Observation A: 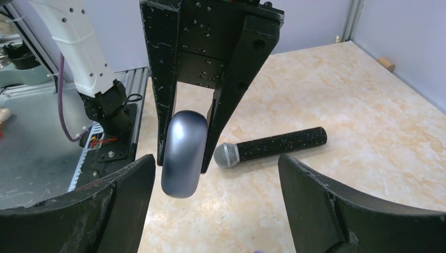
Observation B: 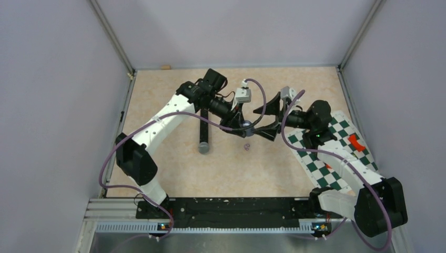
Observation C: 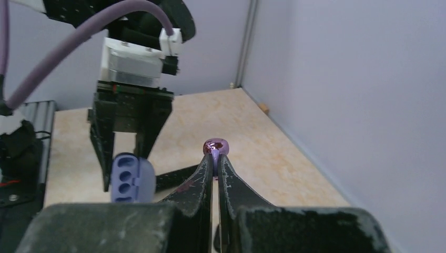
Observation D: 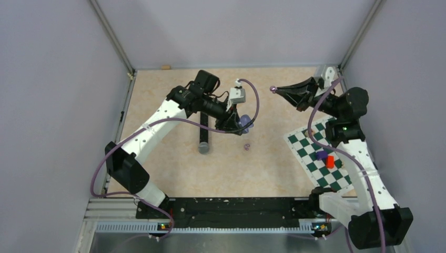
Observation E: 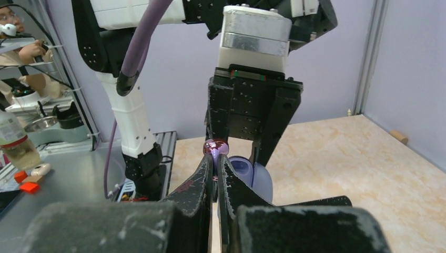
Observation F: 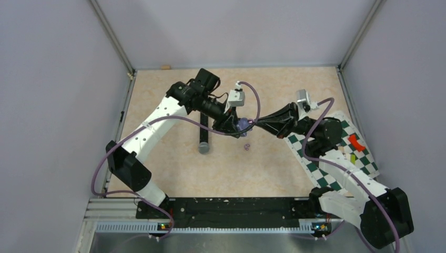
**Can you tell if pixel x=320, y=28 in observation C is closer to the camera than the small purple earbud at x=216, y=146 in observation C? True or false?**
False

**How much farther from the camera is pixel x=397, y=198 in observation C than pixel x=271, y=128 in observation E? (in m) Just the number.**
0.328

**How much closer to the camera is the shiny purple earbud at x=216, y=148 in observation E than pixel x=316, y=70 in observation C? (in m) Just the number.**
0.527

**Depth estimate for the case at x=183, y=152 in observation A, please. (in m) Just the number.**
0.145

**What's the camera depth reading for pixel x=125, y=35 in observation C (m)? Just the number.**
0.263

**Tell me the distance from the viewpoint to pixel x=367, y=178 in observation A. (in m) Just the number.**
0.419

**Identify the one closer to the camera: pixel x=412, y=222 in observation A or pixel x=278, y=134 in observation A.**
pixel x=412, y=222 in observation A

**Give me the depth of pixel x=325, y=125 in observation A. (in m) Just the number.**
0.522

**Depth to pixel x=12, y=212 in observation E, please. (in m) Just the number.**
0.593

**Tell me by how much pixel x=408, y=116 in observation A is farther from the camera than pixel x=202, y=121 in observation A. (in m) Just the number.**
0.358

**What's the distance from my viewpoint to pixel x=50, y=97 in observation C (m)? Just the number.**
0.764

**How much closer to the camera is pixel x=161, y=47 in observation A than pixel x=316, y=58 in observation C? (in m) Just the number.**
0.538

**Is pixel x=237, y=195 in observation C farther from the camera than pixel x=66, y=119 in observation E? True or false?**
False

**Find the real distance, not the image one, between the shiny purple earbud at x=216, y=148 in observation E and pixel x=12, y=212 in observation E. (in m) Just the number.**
0.735

